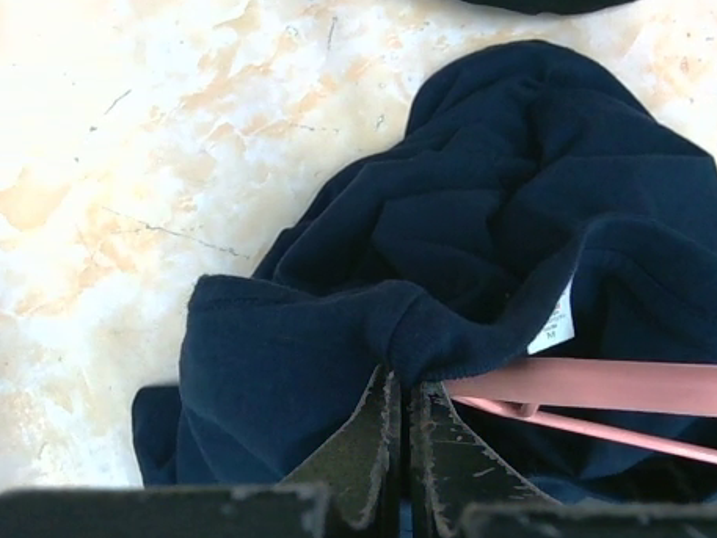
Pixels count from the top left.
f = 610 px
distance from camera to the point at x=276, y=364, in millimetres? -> 158
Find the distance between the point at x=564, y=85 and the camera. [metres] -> 0.335
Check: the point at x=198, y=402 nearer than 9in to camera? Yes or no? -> Yes.
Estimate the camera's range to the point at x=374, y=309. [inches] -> 5.6
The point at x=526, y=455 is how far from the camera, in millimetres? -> 240
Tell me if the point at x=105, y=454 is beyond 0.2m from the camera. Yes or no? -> Yes.
